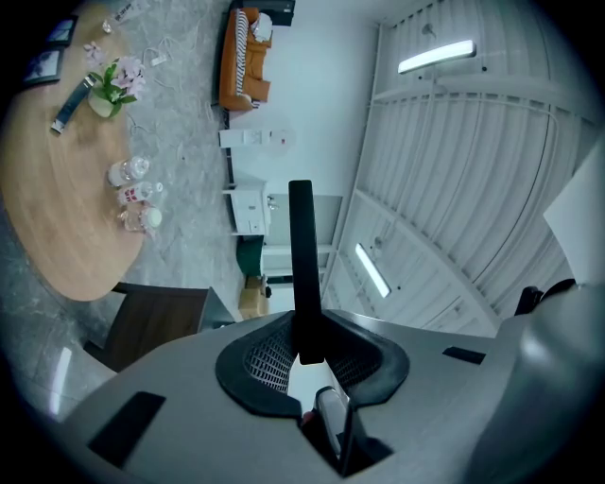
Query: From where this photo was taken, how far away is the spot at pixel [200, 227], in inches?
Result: It's roughly 65.2 in from the lens.
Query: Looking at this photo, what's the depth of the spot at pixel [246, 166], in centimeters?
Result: It's about 253.9 cm away.
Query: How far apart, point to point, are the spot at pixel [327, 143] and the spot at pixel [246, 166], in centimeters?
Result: Looks like 167.8 cm.
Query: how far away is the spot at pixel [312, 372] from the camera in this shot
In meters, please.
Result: The camera is 3.588 m from the spot at pixel [312, 372].
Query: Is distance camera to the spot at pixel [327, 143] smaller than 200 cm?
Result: no
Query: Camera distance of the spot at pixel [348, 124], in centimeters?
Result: It's roughly 229.6 cm from the lens.
